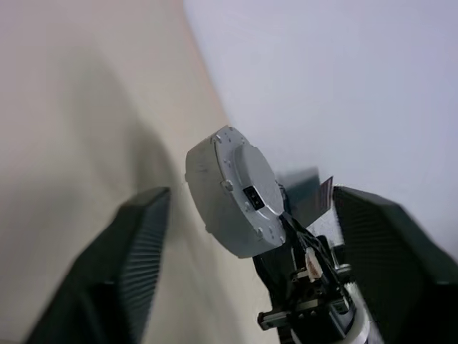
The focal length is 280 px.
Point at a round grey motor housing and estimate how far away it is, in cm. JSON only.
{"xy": [236, 193], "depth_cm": 15.8}
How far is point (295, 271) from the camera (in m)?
0.209
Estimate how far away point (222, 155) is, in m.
0.167
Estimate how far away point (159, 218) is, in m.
0.087
